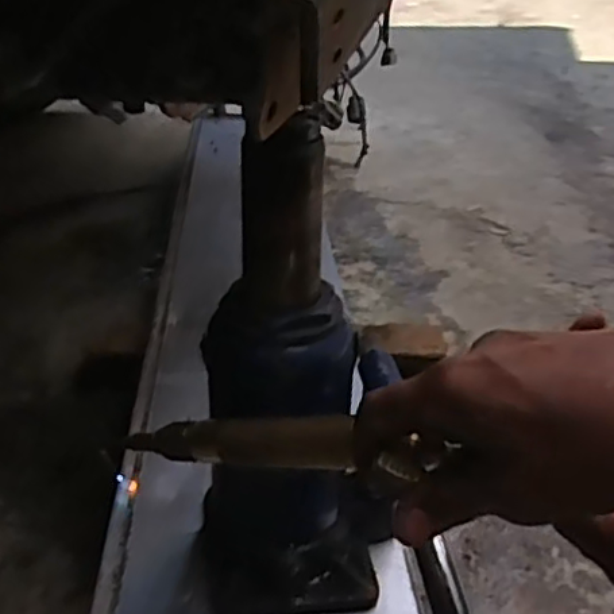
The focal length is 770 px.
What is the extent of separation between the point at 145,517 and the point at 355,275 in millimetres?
586

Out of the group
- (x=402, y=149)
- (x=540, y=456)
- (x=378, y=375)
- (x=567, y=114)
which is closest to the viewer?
(x=540, y=456)

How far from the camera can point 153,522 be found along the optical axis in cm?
58.0

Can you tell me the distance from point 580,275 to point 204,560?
804mm

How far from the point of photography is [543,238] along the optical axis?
1247mm

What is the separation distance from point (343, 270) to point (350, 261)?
0.108 feet

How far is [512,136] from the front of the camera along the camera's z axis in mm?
1640

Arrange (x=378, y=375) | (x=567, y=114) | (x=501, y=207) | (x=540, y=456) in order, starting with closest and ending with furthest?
(x=540, y=456) → (x=378, y=375) → (x=501, y=207) → (x=567, y=114)

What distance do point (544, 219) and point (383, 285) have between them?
0.379 meters

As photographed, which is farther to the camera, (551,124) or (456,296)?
(551,124)

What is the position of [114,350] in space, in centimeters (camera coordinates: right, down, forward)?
(-21.6, 4.8, 84.4)

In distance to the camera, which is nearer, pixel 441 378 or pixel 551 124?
pixel 441 378

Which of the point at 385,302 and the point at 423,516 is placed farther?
the point at 385,302

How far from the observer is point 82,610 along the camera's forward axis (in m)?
0.632

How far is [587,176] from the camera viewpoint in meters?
1.473

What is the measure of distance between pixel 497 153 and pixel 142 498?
1.178 metres

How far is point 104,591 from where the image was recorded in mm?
516

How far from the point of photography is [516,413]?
29.6cm

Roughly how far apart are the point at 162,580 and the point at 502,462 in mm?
319

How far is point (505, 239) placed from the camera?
49.41 inches

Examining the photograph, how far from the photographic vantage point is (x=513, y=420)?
297 millimetres

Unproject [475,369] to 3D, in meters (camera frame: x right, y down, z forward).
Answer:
(0.067, 0.025, 0.315)

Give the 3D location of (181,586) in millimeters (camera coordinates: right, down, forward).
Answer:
(-87, 192, 530)
